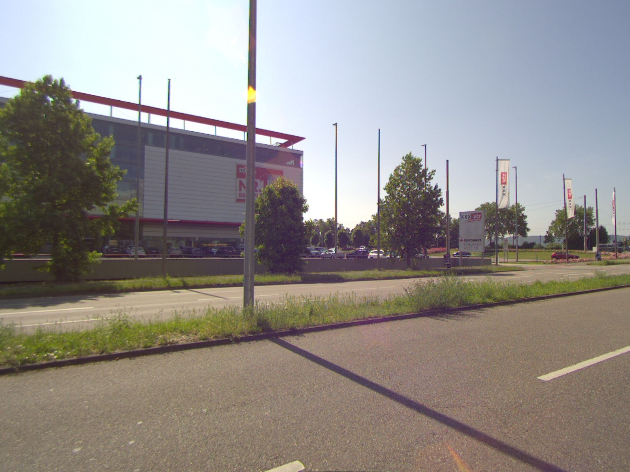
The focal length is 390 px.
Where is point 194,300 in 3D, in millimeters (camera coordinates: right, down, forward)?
(-3602, 1880, 11993)

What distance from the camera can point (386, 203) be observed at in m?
34.0

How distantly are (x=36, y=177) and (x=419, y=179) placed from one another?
90.1 ft

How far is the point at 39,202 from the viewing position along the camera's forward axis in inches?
857

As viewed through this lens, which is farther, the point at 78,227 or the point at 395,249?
the point at 395,249

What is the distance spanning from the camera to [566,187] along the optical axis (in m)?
49.2

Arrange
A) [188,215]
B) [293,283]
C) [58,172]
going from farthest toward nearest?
[188,215] → [58,172] → [293,283]

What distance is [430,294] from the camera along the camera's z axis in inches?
328

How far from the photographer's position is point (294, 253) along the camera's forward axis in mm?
27709

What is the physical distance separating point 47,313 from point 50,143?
1363 cm

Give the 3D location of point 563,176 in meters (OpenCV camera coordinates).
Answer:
(33.15, -7.71, 49.41)

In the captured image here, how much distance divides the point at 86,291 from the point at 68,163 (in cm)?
722

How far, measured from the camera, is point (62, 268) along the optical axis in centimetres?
2147

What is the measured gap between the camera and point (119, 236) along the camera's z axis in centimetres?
6635

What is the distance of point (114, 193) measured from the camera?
2515cm

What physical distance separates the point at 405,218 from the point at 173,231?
196ft

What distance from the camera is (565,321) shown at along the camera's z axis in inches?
274

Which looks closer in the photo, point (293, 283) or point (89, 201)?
point (293, 283)

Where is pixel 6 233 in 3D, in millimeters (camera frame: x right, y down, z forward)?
(-15506, -124, 20751)

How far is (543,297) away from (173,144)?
81.4 m

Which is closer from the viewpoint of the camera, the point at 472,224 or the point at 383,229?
the point at 383,229

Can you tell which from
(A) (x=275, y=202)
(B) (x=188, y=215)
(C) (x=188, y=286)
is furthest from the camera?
(B) (x=188, y=215)

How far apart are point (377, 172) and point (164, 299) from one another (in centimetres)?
2279
